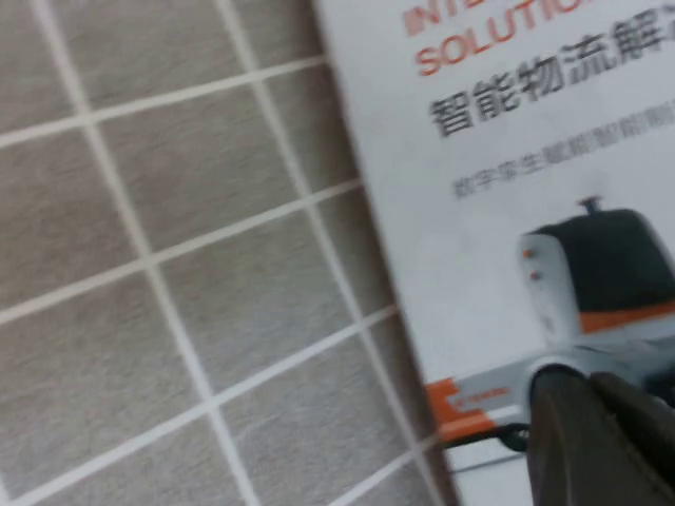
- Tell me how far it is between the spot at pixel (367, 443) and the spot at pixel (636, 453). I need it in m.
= 0.139
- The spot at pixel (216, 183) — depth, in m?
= 0.215
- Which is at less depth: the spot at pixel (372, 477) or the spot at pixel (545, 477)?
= spot at pixel (545, 477)
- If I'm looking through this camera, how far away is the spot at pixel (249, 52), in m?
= 0.233
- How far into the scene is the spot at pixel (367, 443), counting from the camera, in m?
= 0.215
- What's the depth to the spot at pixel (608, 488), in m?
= 0.075
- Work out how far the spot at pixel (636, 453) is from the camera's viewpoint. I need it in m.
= 0.084
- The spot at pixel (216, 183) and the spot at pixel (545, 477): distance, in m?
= 0.147
